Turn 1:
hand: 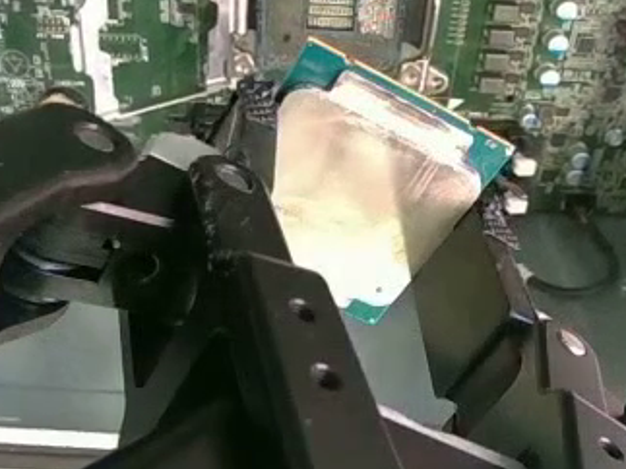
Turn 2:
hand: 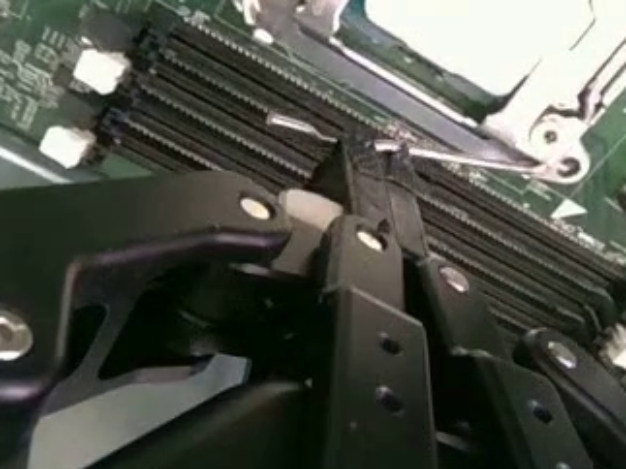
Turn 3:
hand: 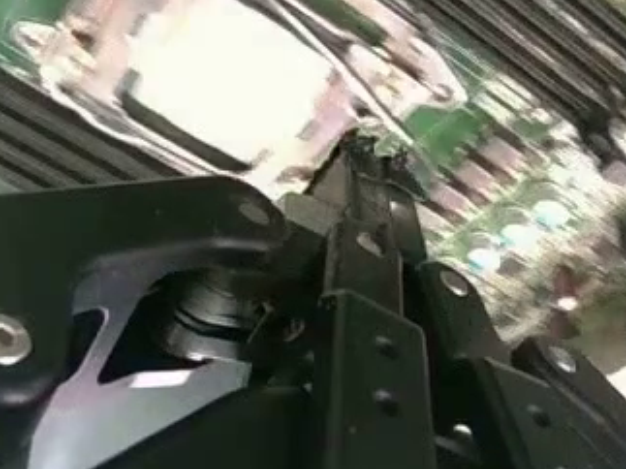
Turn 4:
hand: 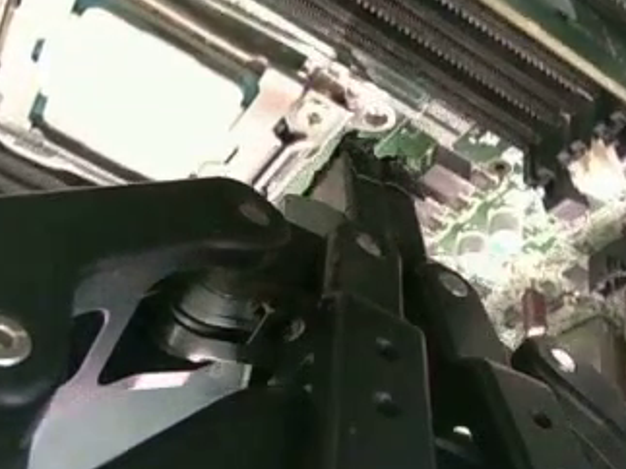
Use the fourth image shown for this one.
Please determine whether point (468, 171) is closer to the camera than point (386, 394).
no

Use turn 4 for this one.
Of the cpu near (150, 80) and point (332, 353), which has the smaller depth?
point (332, 353)

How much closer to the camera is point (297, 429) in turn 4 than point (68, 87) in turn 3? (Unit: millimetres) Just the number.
126

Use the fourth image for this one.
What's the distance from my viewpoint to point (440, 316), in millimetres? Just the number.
115

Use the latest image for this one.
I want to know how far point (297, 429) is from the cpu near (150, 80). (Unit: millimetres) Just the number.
109

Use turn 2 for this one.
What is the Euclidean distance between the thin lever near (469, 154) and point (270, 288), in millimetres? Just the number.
91

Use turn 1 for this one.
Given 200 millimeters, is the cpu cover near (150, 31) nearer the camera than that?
no

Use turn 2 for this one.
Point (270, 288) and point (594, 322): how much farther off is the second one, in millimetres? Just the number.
95

